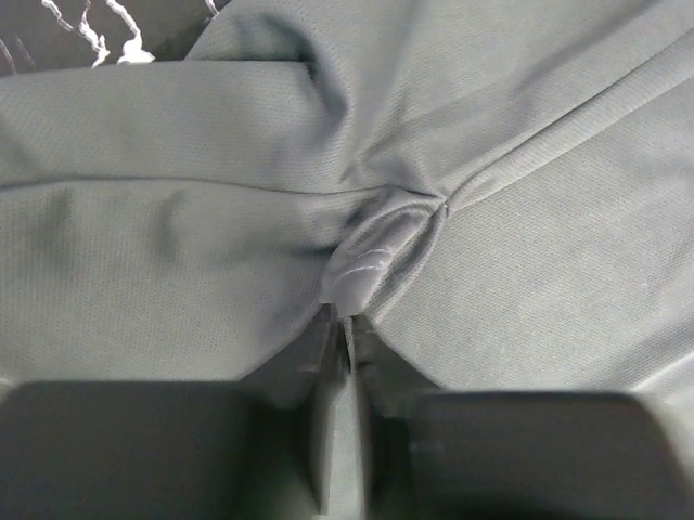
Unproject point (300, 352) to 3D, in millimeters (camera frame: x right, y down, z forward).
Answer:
(-11, 21, 100)

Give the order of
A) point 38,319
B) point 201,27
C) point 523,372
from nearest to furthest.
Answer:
point 201,27 → point 38,319 → point 523,372

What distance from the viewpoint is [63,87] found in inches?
5.07

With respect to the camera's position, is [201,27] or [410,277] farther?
[410,277]

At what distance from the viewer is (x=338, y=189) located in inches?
6.22

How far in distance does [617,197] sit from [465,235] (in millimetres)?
65

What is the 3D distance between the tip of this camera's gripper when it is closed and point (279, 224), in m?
0.043

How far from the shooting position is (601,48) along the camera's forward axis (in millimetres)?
153

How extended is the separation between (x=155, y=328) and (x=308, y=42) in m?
0.120

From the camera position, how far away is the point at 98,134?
136 millimetres

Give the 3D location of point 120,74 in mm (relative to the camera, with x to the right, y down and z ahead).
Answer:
(-72, -60, 132)

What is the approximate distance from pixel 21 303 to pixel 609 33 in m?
0.237

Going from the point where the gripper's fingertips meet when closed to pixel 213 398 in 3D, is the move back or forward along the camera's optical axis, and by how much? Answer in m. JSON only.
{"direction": "back", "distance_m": 0.116}

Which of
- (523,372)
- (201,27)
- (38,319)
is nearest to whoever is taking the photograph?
(201,27)

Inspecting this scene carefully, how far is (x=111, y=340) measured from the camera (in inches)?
6.53

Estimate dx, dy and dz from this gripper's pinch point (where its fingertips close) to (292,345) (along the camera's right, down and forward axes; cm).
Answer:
(-1.2, 0.1, -4.2)

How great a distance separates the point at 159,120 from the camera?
0.455 ft

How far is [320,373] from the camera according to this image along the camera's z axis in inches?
3.48

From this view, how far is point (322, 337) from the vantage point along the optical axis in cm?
11.1

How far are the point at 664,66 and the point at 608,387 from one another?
5.52 inches

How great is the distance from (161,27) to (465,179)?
117mm

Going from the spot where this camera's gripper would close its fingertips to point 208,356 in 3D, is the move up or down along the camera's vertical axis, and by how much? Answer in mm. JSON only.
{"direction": "down", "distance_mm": 19}

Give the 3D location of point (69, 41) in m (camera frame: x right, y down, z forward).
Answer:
(-0.087, -0.070, 0.131)

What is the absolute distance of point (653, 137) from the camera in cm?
16.4

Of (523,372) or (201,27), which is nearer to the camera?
(201,27)

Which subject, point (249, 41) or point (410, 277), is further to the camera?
point (410, 277)
